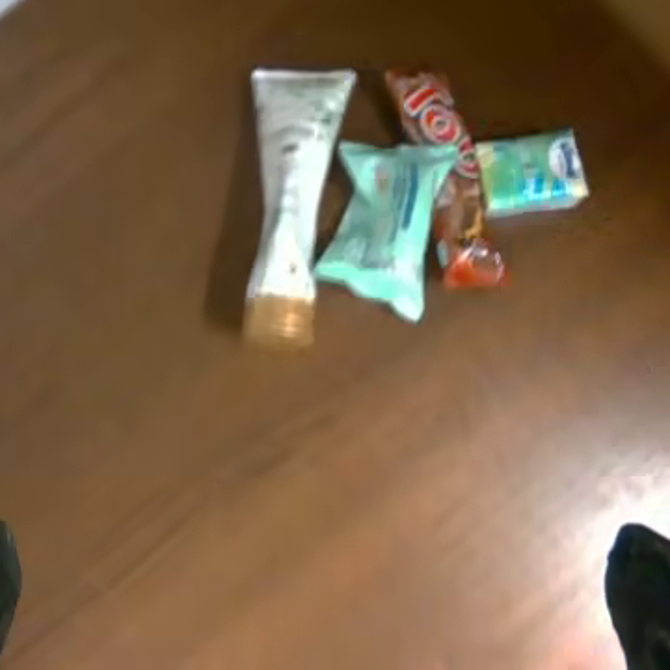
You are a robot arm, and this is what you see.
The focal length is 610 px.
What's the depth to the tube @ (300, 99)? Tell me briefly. Somewhere near 445mm.
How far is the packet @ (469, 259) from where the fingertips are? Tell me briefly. I'd put it at 367mm.
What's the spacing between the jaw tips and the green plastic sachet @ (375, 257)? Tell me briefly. Roughly 337mm.
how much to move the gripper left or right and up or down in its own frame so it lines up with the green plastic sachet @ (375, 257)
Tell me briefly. Move 43mm to the right and 55mm down.
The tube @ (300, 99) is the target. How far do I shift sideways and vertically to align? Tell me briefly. You'd go 9mm to the left and 43mm up.
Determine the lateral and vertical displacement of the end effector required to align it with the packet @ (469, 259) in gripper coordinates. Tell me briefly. Shift 113mm to the right and 61mm down.
